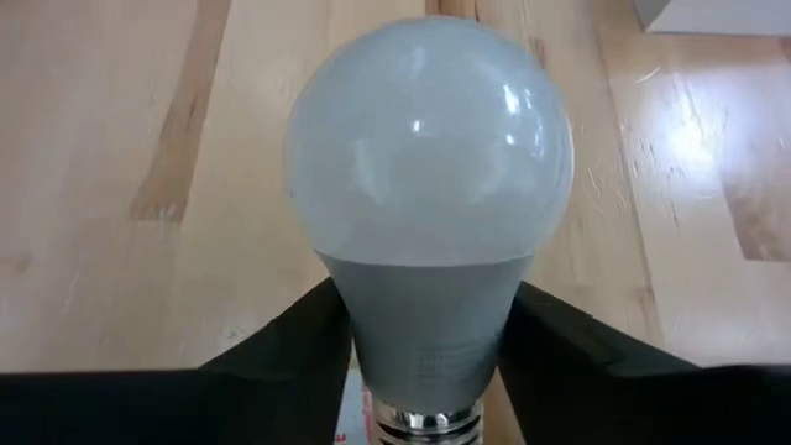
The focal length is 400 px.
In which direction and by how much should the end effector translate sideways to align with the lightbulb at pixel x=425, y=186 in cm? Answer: left: 0.5 centimeters
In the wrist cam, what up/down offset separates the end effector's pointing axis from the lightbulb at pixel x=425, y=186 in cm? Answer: up: 3.7 centimeters
